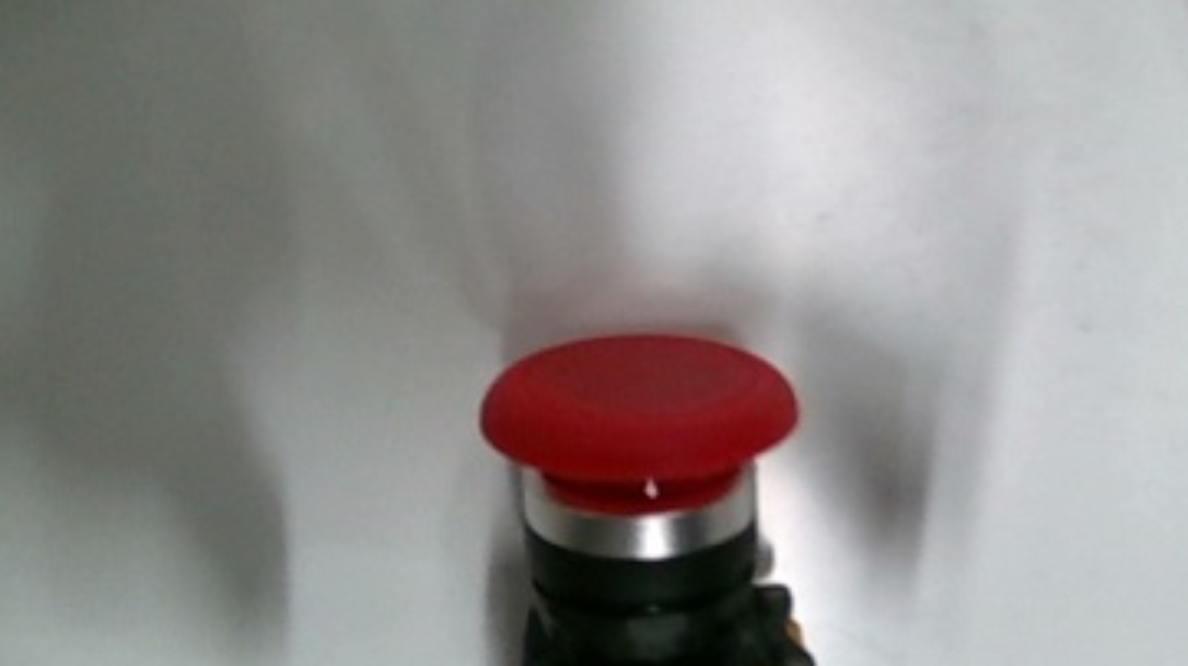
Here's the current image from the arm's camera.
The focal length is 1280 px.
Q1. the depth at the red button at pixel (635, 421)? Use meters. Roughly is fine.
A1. 0.17 meters

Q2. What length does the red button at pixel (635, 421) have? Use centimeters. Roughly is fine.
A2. 4 centimeters

